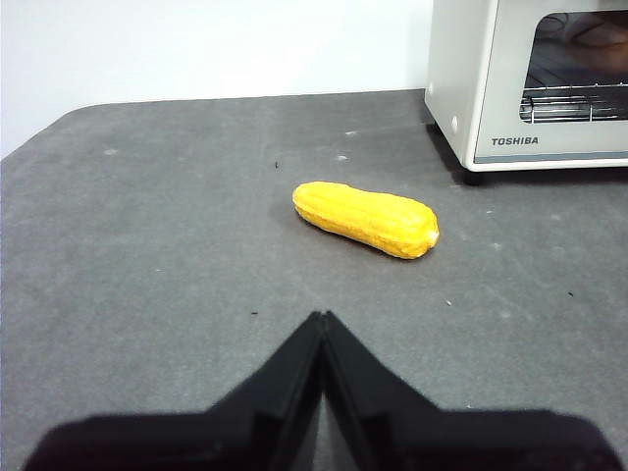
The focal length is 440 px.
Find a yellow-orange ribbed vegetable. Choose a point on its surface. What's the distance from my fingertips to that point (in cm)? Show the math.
Where the fingertips would meet: at (325, 343), depth ≈ 12.3 cm
Yellow-orange ribbed vegetable: at (397, 225), depth ≈ 32.7 cm
Ahead = object depth - fingertip depth = 32.7 - 12.3 = 20.4 cm
Right of the fingertips ≈ 5.5 cm
Down from the fingertips ≈ -3.8 cm
Distance = sqrt(ahead^2 + right^2 + down^2) = sqrt(20.4^2 + 5.5^2 + (-3.8)^2) = 21.5 cm
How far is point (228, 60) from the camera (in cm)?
71.2
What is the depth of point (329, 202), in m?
0.365
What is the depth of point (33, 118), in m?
0.739
